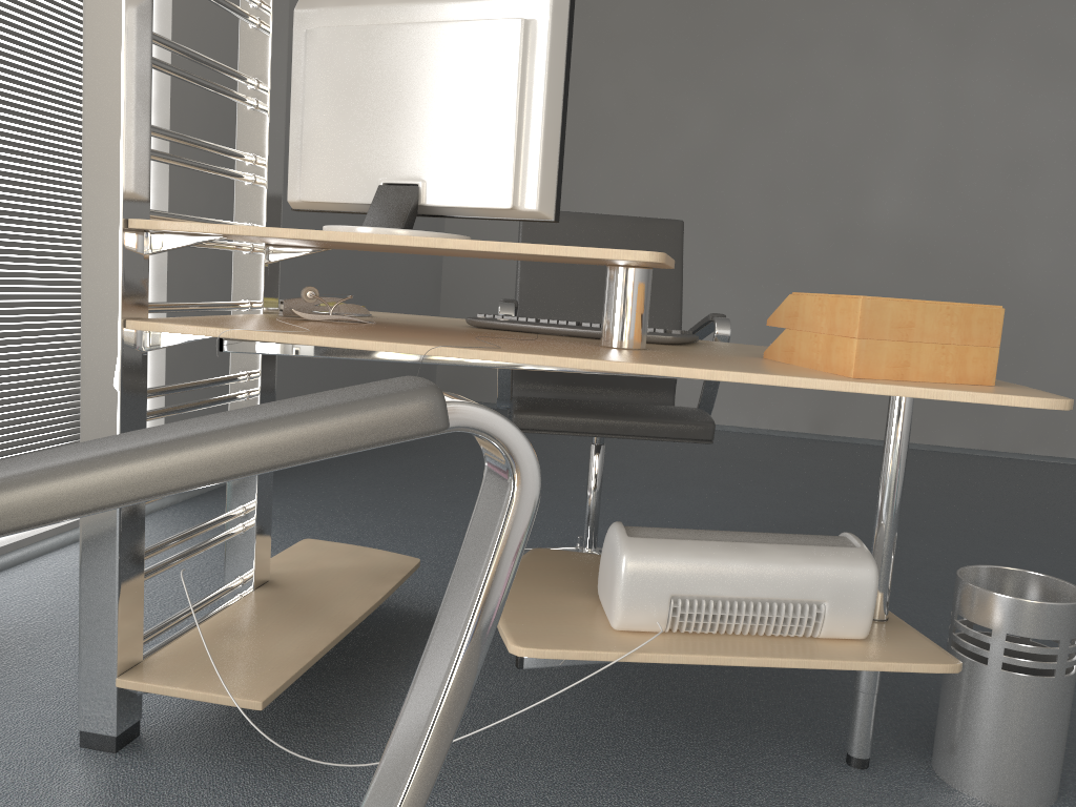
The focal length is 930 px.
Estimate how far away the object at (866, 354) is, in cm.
148.4
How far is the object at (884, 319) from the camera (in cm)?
147.7
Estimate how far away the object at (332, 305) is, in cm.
181.1
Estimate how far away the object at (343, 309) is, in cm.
209.4
